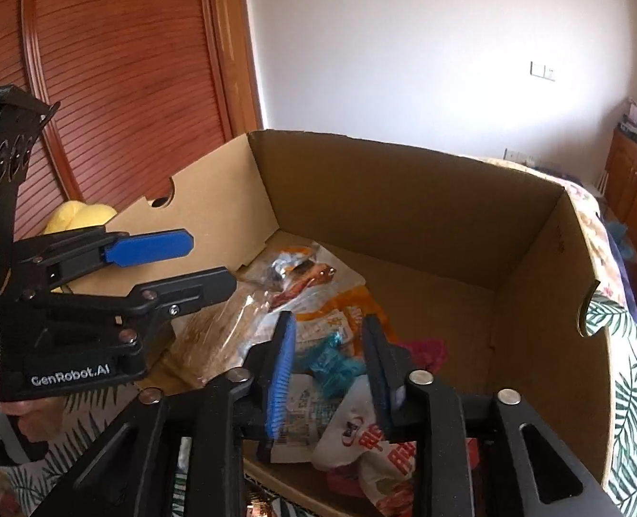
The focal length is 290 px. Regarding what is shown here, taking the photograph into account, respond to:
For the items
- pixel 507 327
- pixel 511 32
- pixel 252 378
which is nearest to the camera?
pixel 252 378

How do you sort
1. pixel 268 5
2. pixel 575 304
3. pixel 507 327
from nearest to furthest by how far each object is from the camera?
pixel 575 304 → pixel 507 327 → pixel 268 5

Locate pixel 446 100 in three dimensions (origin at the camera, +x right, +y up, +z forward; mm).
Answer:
(775, 956, 1476)

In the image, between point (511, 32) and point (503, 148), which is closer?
point (511, 32)

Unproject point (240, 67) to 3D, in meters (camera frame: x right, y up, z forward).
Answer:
(-0.545, 1.291, 1.642)

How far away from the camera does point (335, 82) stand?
1.691m

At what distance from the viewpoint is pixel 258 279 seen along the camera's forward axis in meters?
0.254

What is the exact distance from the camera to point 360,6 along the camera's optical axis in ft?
4.151

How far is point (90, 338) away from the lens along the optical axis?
0.078 metres

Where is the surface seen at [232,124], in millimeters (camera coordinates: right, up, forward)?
(-369, 560, 1111)

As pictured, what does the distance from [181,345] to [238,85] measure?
1993 millimetres

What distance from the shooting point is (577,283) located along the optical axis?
11.4 cm

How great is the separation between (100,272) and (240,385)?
0.564 ft

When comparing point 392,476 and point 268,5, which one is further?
point 268,5

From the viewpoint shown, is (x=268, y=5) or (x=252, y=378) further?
(x=268, y=5)

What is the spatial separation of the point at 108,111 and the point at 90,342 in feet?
2.889

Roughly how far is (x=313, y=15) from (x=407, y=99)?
0.835 meters

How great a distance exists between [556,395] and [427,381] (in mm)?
92

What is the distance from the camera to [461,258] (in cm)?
24.6

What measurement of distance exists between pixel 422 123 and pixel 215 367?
1.883 m

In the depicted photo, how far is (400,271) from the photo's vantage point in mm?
284

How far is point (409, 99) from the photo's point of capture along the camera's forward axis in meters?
1.576

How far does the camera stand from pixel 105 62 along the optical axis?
20.95 inches
